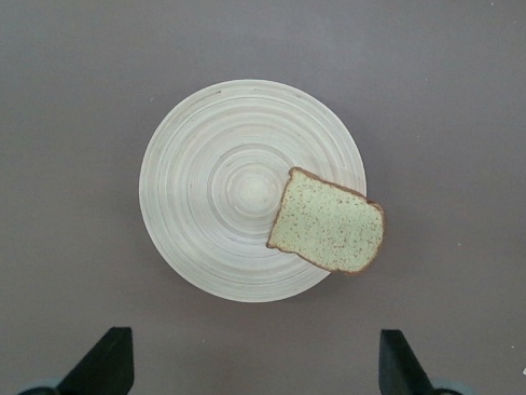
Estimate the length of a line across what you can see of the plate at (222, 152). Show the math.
Actual size ≈ 29.5 cm
Edges: (202, 288), (293, 88)
Size in pixels = √((293 - 202)² + (288 - 88)²) = 220 px
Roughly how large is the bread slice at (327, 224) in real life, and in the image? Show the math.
Actual size ≈ 13.8 cm
Edges: (280, 206), (380, 245)
Size in pixels = √((380 - 280)² + (245 - 206)²) = 107 px
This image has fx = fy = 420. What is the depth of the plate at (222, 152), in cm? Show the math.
Distance from the camera = focal length × actual size / size in pixels = 420 × 29.5 / 220 = 56.3 cm
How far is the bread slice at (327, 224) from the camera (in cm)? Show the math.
Distance from the camera = focal length × actual size / size in pixels = 420 × 13.8 / 107 = 54.2 cm
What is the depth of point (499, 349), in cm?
61.4
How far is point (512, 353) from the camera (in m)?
0.614
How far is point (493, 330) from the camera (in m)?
0.610
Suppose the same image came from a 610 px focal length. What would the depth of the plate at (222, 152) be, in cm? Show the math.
Distance from the camera = focal length × actual size / size in pixels = 610 × 29.5 / 220 = 81.8 cm
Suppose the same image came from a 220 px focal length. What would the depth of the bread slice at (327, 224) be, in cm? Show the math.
Distance from the camera = focal length × actual size / size in pixels = 220 × 13.8 / 107 = 28.4 cm
